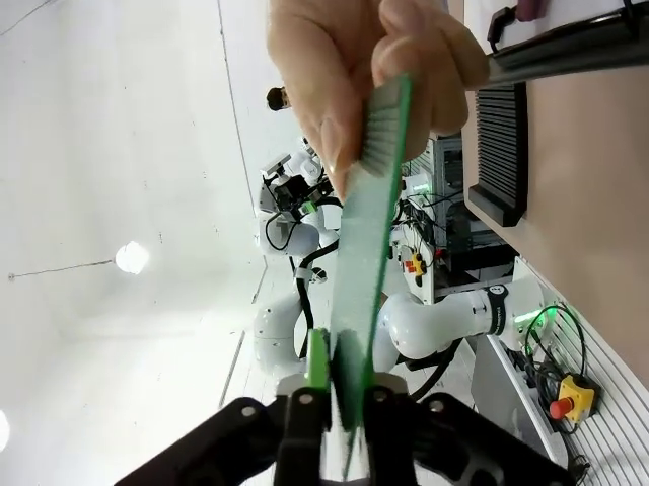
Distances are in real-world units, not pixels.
Straight-line distance, the spot at pixel (122, 353) to the spot at pixel (147, 195)? Tell me briefly. -> Straight line: 2.17 m.
Order the spot at pixel (147, 195) and the spot at pixel (122, 353) by distance to the camera: which is closest? Answer in a sentence. -> The closer one is the spot at pixel (122, 353).
how far the spot at pixel (598, 246) from the spot at pixel (481, 190)
Answer in a sentence. -> My estimate is 0.34 m.
